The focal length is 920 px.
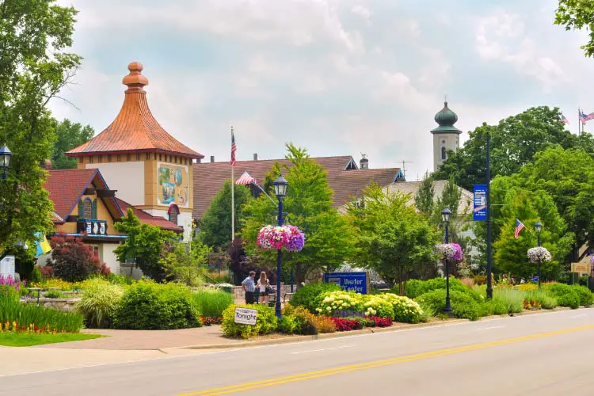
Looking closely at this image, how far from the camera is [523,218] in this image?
61750 mm

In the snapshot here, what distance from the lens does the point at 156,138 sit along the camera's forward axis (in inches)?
2963

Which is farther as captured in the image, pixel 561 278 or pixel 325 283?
pixel 561 278

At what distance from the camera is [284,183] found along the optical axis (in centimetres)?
2697

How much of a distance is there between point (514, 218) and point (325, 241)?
83.8 ft

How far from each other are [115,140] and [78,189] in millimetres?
20459

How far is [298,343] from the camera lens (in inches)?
995

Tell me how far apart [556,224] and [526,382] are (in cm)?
5053

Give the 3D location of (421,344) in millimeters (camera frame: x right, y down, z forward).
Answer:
(3241, 3818, 23828)

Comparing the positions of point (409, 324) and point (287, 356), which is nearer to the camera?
point (287, 356)

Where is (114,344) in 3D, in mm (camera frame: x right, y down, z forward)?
(-4560, 3670, 22906)

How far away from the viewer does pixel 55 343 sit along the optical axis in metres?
22.9

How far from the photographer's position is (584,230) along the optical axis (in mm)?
76438

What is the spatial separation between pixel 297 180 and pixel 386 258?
5193 millimetres

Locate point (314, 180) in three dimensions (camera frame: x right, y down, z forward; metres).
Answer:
(0.76, -0.76, 40.69)

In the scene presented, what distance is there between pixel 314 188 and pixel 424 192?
2531cm

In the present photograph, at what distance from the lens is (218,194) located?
79062 mm

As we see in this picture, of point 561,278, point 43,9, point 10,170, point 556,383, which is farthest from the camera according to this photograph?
point 561,278

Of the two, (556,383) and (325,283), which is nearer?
(556,383)

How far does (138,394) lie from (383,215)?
105ft

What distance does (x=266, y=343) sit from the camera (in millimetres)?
24672

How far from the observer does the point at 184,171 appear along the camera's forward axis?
77.9 m

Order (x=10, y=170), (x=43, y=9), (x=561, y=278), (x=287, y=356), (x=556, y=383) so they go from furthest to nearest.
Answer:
1. (x=561, y=278)
2. (x=43, y=9)
3. (x=10, y=170)
4. (x=287, y=356)
5. (x=556, y=383)
